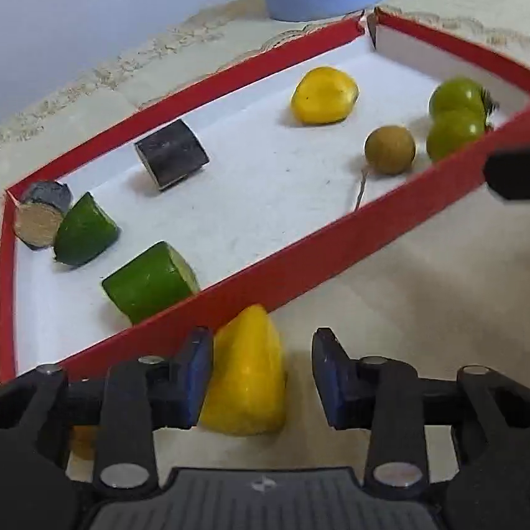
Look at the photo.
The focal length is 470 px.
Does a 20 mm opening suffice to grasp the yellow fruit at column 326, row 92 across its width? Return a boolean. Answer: false
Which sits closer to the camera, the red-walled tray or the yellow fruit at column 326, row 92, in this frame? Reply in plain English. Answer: It's the red-walled tray.
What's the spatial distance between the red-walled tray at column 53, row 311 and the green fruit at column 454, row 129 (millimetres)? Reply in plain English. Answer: They're about 228 mm apart.
